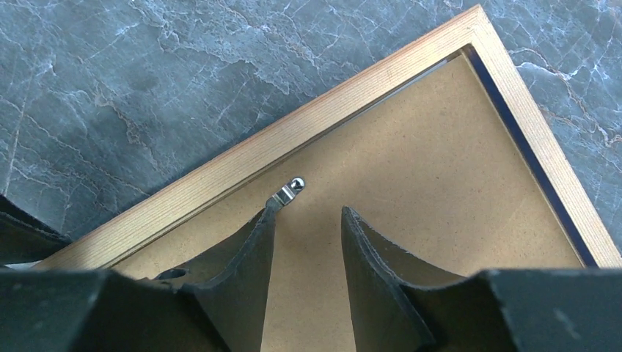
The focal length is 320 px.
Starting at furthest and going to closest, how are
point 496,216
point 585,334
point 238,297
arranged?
point 496,216 > point 238,297 > point 585,334

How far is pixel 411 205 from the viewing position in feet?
0.549

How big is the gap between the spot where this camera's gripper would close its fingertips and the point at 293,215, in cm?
1.3

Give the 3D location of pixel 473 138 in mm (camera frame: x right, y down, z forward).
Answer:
(89, -21, 171)

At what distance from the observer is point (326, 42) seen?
0.169 meters

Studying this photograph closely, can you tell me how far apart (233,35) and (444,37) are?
0.352 ft

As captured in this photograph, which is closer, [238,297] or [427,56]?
[238,297]

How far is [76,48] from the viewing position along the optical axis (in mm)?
154

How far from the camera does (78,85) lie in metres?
0.154

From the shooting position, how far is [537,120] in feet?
0.537

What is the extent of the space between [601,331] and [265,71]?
0.161 m

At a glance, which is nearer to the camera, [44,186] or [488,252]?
[44,186]

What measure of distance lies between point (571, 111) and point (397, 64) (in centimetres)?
11.9

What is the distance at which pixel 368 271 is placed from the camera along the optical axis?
79 millimetres

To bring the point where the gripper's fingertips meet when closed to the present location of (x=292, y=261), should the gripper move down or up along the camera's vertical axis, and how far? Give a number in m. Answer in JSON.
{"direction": "down", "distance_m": 0.025}

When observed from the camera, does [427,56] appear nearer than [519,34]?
Yes

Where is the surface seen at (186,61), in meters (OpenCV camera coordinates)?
(-0.062, -0.059, 0.160)

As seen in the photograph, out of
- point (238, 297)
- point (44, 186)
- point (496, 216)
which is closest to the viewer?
point (238, 297)

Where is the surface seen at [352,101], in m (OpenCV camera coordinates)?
(0.020, -0.036, 0.151)

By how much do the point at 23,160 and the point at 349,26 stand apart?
0.577 ft

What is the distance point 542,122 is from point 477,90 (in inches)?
1.43

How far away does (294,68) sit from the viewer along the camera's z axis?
0.167m

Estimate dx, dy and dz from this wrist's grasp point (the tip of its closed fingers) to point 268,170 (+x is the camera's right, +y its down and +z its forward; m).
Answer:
(-0.019, -0.021, 0.009)

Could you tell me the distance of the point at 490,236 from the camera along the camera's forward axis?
17.2 cm

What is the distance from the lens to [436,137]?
0.168m

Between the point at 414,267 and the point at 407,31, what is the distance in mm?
145

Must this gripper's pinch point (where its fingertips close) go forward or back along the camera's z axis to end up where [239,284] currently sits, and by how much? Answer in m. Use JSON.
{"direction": "back", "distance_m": 0.074}
